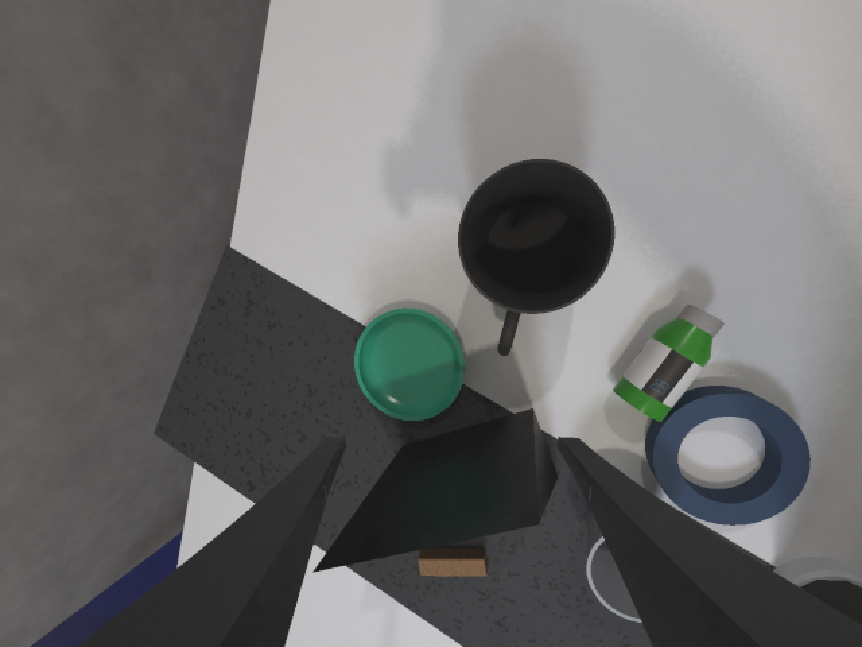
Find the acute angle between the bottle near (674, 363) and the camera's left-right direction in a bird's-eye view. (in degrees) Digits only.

60

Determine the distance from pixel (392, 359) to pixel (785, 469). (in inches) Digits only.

13.7

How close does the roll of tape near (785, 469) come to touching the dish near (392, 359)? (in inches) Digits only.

6.8

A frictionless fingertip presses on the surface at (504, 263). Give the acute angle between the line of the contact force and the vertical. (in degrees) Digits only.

0

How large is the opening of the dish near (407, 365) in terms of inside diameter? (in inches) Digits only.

4.1

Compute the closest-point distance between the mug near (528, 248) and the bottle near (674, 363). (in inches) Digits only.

3.2

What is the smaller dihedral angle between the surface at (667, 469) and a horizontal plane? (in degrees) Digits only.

0

